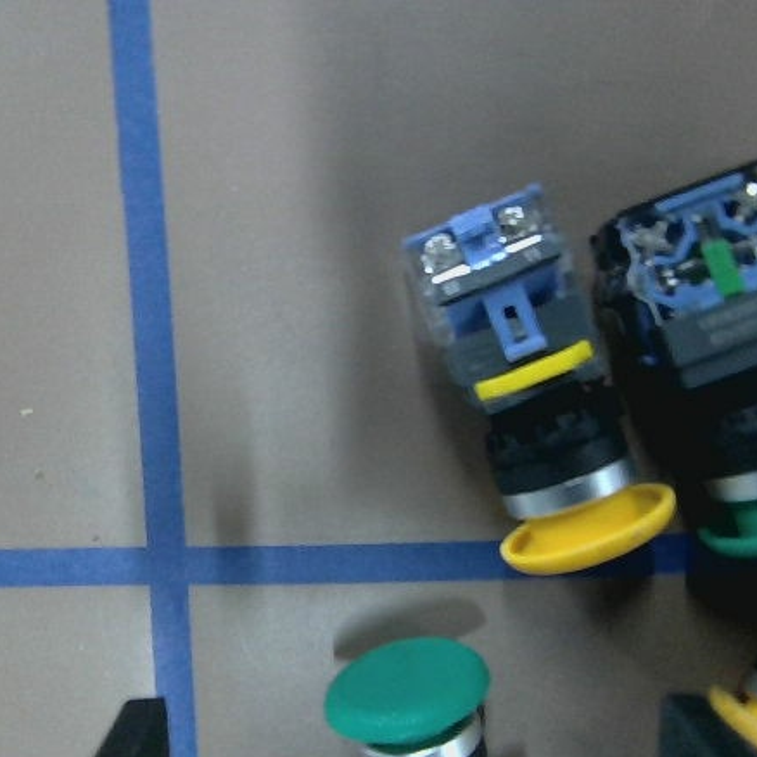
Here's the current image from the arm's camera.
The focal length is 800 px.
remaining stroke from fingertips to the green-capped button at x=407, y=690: 1.6cm
